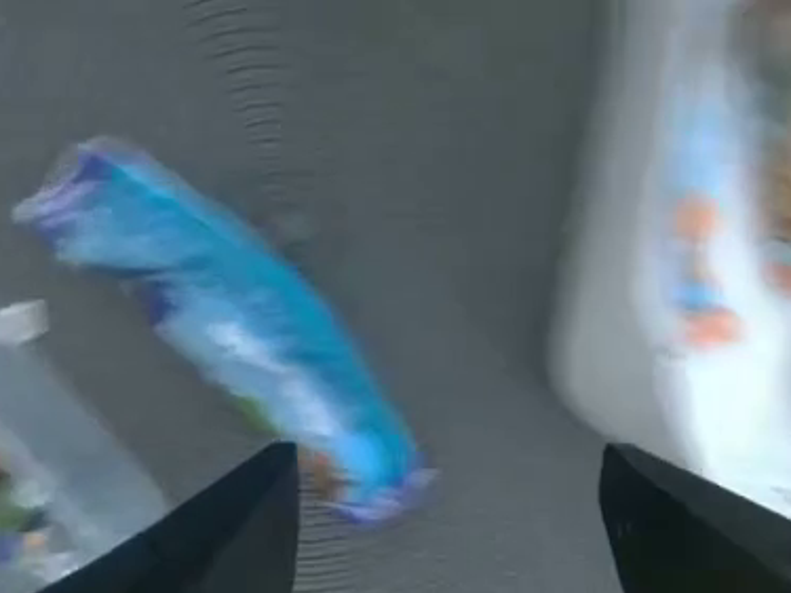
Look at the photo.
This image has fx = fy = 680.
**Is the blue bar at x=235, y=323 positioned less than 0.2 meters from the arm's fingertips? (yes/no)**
Yes

